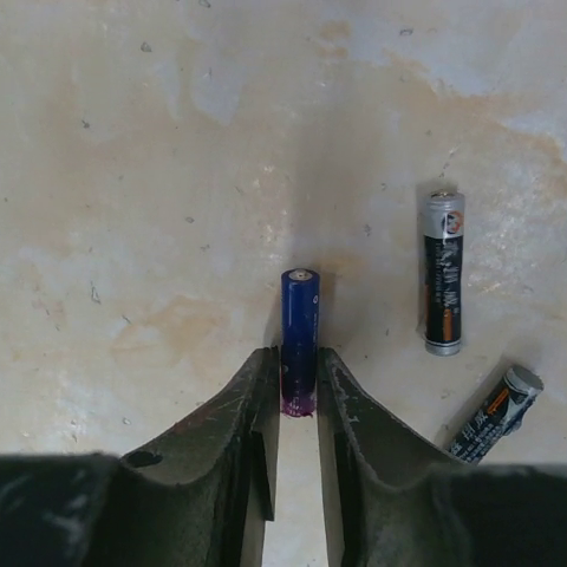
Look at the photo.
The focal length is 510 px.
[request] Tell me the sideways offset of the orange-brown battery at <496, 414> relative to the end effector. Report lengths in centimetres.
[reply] right 5.6
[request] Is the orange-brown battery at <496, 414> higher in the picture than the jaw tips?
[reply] no
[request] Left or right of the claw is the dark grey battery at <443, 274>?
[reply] right
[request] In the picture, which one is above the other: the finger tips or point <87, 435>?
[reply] the finger tips
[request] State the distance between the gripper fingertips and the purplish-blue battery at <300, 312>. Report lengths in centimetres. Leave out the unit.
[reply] 1.8
